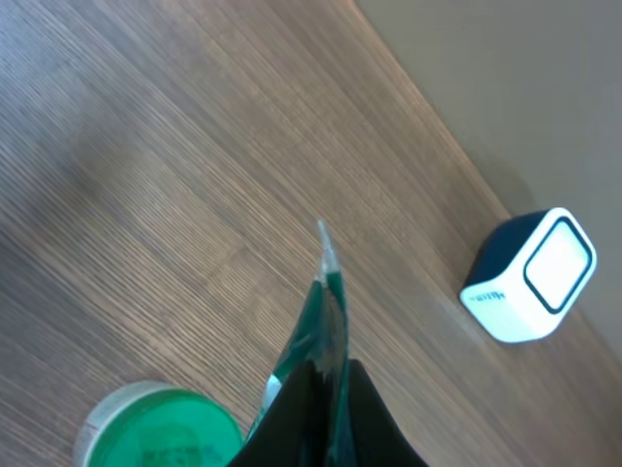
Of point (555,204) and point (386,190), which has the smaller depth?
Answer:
point (386,190)
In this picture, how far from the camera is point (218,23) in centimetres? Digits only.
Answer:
34.6
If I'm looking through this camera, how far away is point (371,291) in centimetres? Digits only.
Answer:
37.0
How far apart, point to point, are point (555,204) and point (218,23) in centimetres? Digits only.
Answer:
40.6
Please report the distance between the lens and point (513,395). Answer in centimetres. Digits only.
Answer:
44.2
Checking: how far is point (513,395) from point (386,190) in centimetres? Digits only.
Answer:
26.4
